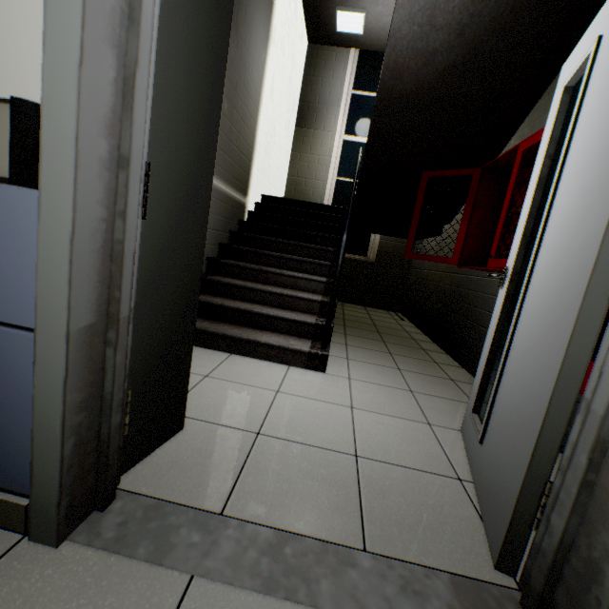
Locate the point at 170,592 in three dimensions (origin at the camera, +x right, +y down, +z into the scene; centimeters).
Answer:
(-35, 76, 80)

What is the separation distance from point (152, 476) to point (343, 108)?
7.12m

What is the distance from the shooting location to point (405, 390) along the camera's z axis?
2438 millimetres

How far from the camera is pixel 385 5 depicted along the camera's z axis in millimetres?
4984

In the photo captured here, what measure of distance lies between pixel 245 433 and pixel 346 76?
7.16 metres

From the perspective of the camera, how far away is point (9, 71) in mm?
707

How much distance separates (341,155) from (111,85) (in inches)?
260

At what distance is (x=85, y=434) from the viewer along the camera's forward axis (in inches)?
34.4

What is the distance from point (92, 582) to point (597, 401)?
140 cm

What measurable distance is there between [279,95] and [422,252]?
3731mm

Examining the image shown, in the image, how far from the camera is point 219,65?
3.79 feet

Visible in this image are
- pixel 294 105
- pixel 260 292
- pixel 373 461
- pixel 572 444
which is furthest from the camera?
pixel 294 105

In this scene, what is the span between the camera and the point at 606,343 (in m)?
0.83

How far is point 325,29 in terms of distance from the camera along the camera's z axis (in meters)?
5.76

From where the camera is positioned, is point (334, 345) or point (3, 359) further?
point (334, 345)

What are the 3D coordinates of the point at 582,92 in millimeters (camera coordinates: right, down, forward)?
(1087, -827, 1189)

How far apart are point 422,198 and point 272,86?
9.50 feet

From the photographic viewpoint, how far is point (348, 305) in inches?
257

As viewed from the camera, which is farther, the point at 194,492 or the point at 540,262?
the point at 540,262

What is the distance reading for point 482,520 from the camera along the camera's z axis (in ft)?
3.94

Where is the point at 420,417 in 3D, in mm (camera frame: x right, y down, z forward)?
(770, 751, 2027)

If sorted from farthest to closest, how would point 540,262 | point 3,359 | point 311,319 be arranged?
point 311,319
point 540,262
point 3,359

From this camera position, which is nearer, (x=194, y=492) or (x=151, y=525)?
(x=151, y=525)
